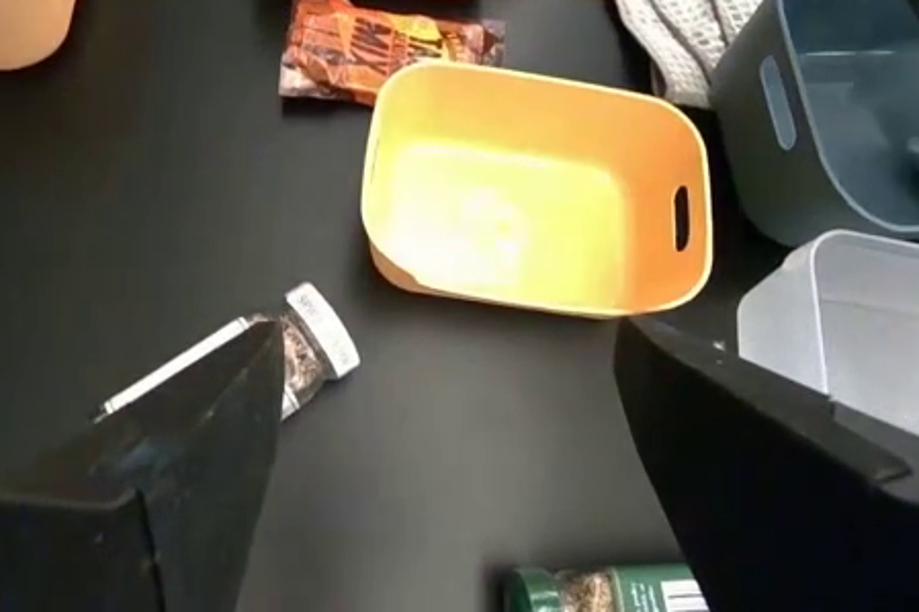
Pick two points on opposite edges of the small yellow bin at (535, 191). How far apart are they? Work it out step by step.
True size: about 11.2 cm
Opposite edges: (524, 307), (557, 78)
Size in pixels = sqrt((557 - 524)^2 + (307 - 78)^2) = 231 px
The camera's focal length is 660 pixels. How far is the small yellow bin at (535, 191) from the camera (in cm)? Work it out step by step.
Distance from the camera = focal length * true size / size in pixels = 660 * 11.2 / 231 = 32.0 cm
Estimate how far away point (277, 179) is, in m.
0.35
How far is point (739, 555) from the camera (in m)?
0.07
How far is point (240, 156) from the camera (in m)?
0.35
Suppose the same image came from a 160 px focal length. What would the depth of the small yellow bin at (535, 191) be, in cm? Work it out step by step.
Distance from the camera = focal length * true size / size in pixels = 160 * 11.2 / 231 = 7.8 cm
